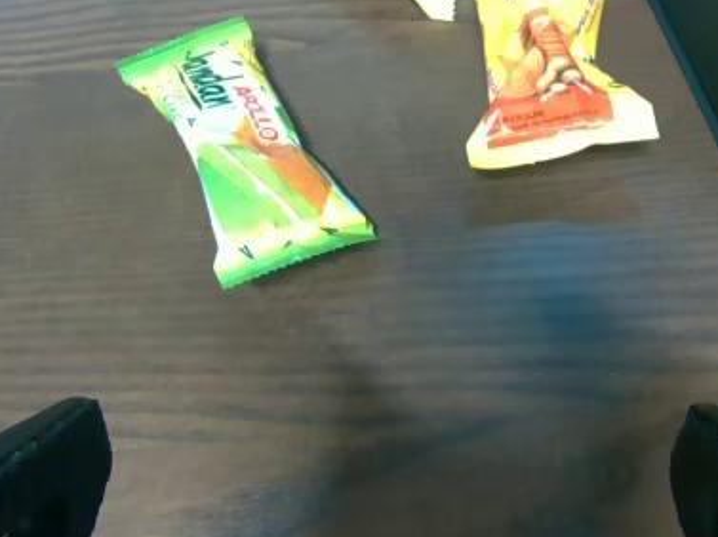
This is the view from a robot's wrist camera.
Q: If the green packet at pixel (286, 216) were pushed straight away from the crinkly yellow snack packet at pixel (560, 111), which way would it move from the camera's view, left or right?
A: Left
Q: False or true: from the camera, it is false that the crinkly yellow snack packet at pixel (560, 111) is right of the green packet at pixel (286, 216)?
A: False
